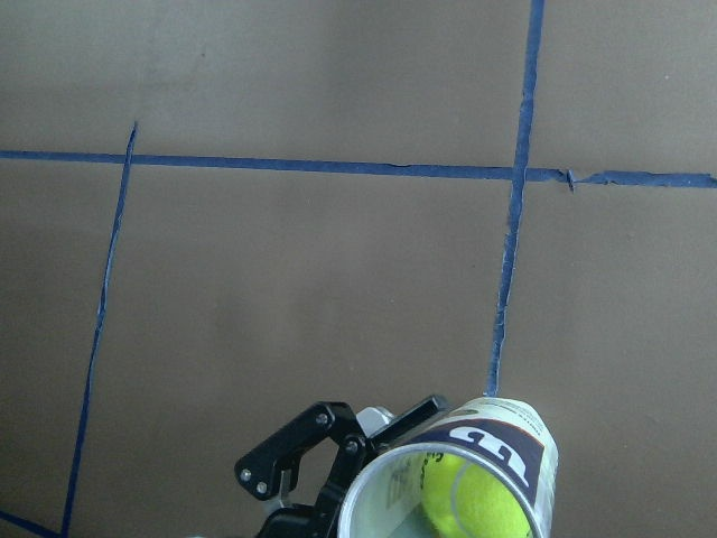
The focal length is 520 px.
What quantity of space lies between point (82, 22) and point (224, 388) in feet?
1.505

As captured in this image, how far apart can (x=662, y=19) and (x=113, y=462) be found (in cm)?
61.2

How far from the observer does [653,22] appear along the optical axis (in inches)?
14.69

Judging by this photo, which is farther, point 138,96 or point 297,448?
point 138,96

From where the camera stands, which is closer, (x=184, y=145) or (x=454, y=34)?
(x=454, y=34)

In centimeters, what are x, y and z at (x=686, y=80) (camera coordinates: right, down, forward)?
(22.9, -13.1, 36.2)

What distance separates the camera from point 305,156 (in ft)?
1.542

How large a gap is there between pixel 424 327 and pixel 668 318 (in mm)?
171

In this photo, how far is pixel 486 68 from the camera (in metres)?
0.416

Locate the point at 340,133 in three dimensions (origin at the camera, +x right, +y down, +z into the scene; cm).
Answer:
(-1.8, -11.8, 45.9)

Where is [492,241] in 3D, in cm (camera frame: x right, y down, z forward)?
(10.2, -2.0, 40.0)

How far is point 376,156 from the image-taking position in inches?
17.47

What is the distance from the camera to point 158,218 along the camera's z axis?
52.7 cm

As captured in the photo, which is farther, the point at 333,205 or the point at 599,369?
the point at 333,205

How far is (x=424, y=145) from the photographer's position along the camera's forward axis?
0.429 m

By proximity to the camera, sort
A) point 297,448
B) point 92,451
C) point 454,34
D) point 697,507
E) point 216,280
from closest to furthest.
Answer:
point 297,448 < point 697,507 < point 454,34 < point 216,280 < point 92,451

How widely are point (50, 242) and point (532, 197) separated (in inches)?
20.24

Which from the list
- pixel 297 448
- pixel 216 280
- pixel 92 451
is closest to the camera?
pixel 297 448

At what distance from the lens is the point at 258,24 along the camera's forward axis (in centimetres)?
50.4

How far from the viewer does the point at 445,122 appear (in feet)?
1.391

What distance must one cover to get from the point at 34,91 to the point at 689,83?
677 millimetres

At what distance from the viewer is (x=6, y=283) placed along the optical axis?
60.1 cm

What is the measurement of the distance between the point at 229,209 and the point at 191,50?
17.8cm
